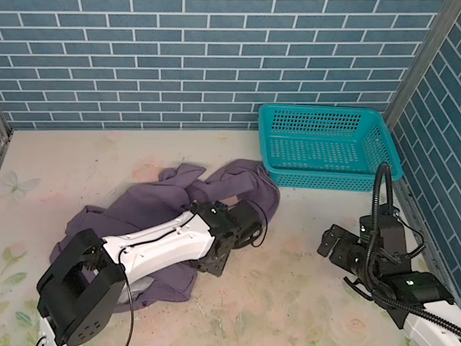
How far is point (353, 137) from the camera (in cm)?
120.4
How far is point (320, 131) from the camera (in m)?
1.20
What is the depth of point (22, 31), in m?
1.00
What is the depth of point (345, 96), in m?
1.18
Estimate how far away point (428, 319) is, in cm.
52.6
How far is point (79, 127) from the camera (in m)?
1.26
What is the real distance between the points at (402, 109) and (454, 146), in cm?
25.1
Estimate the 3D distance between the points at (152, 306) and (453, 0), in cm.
98.8
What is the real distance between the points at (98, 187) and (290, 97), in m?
0.62
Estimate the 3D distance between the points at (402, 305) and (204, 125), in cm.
79.9
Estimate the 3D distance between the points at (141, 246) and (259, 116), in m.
0.71
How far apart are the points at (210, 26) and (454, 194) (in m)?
0.72
